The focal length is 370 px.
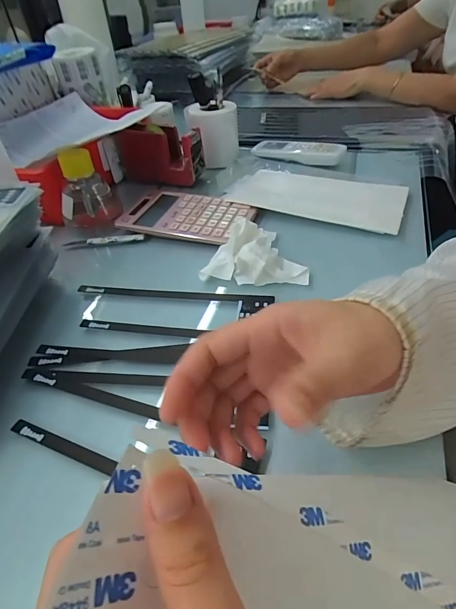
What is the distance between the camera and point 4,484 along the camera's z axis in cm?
26.7

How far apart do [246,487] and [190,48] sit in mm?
1070

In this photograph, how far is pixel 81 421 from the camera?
0.301 m

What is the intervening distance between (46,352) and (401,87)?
0.876 meters

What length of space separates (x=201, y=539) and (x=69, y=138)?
721 mm

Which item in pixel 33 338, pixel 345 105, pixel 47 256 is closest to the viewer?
pixel 33 338

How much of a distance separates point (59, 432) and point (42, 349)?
97 millimetres

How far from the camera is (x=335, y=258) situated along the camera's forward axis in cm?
47.3

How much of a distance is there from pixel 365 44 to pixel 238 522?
1244 mm

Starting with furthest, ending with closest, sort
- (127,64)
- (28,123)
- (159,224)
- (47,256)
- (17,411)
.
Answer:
(127,64)
(28,123)
(159,224)
(47,256)
(17,411)

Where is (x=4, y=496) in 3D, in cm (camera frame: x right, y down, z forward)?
(-15.6, 13.4, 26.1)

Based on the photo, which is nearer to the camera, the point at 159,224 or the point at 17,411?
the point at 17,411

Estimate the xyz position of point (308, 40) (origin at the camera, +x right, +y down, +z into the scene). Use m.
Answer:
(0.308, -1.003, 1.419)

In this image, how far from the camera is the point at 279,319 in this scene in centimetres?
19.6

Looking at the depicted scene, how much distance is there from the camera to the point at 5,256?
1.188 ft

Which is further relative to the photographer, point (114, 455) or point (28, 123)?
point (28, 123)

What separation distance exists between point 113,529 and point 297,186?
53.7 centimetres

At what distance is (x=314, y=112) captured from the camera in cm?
86.6

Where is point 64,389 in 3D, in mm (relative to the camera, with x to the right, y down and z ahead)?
(-143, 74, 326)

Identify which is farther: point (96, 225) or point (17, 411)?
point (96, 225)

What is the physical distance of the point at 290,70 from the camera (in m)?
0.983

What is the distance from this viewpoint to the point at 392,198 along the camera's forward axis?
0.514 meters

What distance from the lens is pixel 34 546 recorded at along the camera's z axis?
0.777 ft
